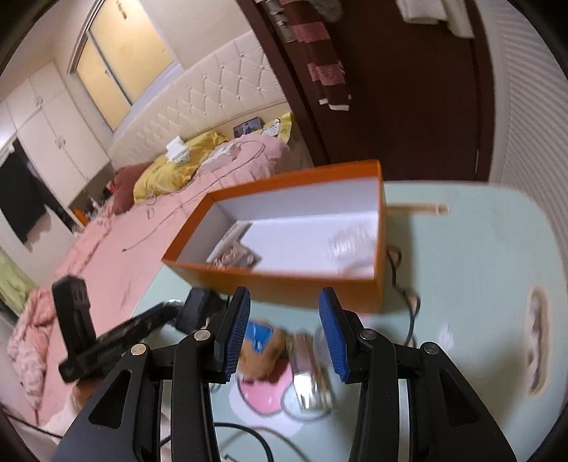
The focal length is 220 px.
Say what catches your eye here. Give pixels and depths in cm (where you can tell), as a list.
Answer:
- orange box (312, 288): 15.9 cm
- clear bottle (312, 377)

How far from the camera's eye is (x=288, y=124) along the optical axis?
79.1 cm

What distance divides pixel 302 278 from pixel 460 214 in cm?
20.1

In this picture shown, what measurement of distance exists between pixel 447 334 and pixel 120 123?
78.21 inches

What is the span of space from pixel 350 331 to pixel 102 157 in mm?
2376

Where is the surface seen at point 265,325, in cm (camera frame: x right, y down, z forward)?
(-1.5, 7.6, 17.9)

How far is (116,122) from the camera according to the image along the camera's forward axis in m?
1.18

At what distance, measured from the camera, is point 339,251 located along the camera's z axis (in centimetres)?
22.8

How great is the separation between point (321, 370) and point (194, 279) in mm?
174

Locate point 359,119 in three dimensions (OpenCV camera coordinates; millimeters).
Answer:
(289, -440, 696)

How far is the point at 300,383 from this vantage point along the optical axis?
0.14 m

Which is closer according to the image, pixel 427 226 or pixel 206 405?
pixel 206 405

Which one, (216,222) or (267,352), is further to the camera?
(216,222)

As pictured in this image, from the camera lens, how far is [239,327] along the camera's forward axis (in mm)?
92

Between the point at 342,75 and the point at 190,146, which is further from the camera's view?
the point at 190,146

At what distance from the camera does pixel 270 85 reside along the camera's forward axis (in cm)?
71.9

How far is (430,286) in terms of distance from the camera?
16.2cm

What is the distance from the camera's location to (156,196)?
3.262ft
